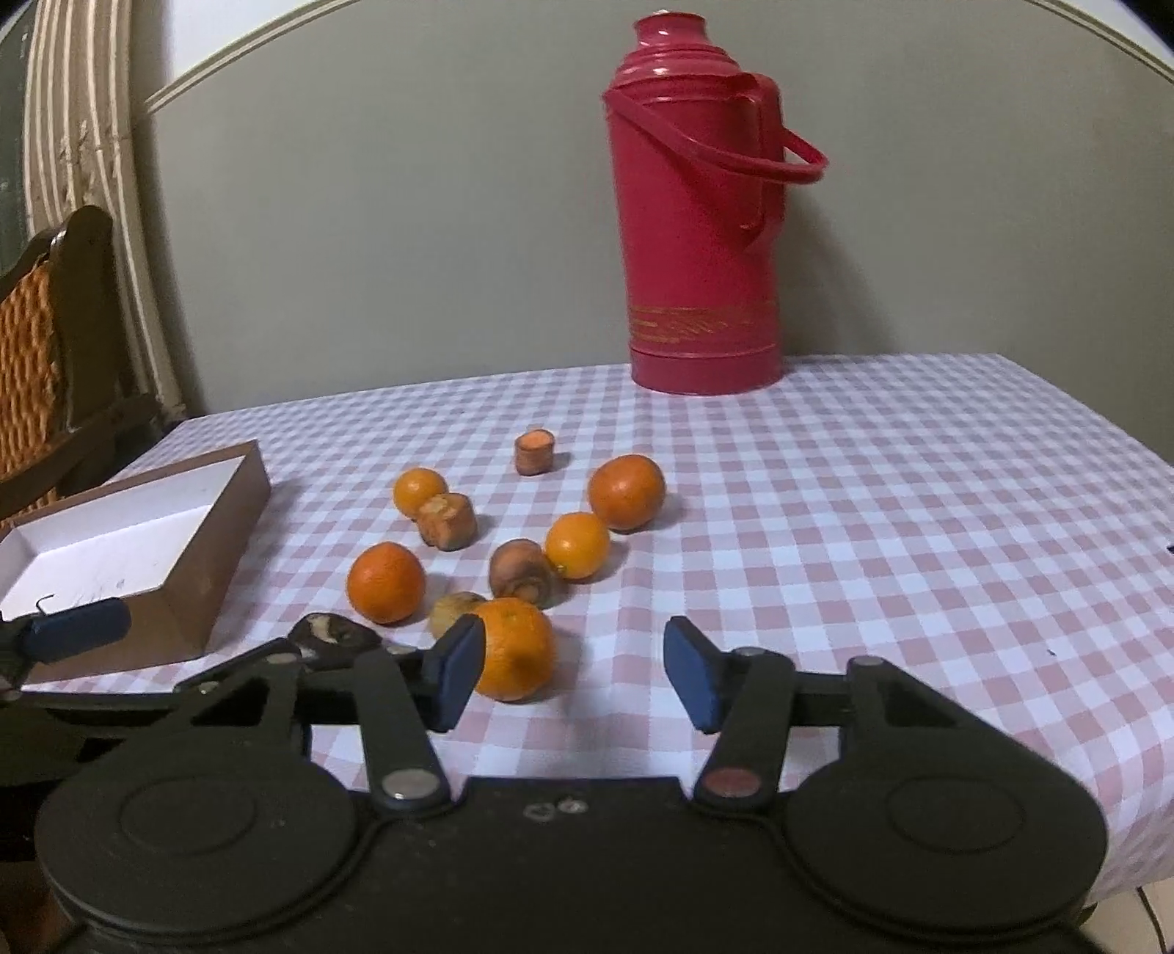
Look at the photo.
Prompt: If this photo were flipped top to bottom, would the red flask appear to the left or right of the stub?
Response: right

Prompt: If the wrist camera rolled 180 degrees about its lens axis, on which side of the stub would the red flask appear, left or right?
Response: left

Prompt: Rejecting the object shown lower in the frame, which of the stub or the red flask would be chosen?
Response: the red flask

